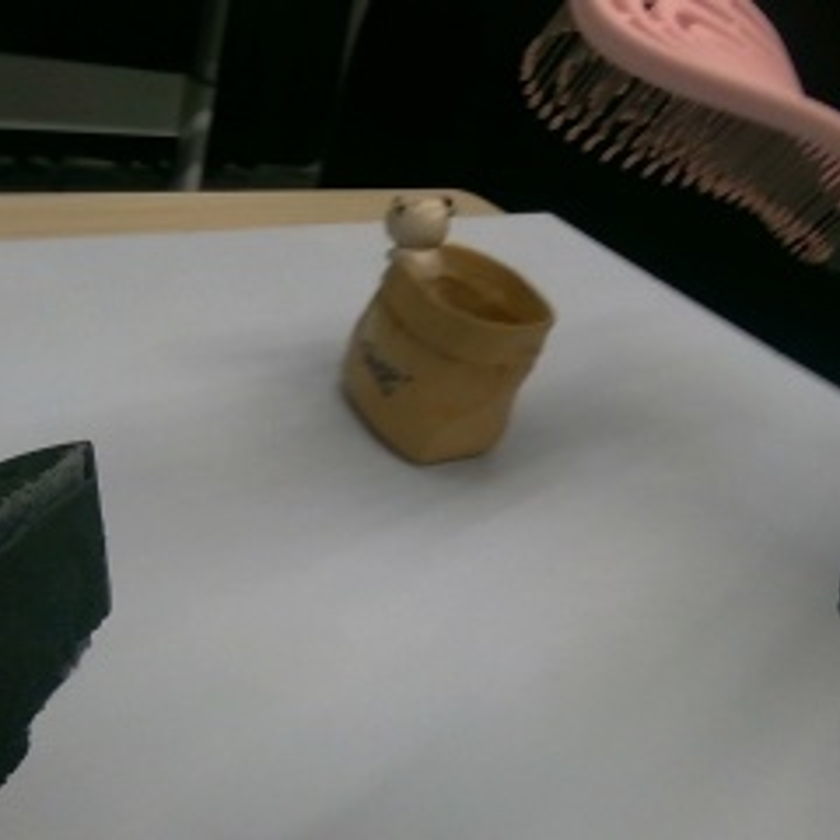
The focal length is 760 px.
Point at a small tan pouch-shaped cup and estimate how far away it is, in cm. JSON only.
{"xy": [446, 358], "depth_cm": 31.2}
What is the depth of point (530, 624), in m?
0.29
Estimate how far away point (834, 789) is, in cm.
27.2
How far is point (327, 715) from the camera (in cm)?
23.1
